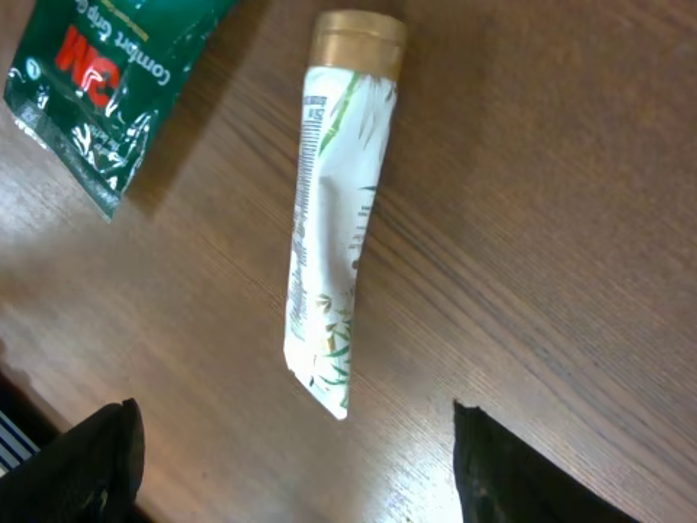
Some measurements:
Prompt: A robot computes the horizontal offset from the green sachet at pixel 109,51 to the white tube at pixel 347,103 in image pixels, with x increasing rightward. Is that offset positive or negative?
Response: positive

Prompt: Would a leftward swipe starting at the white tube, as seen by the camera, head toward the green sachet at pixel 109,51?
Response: yes

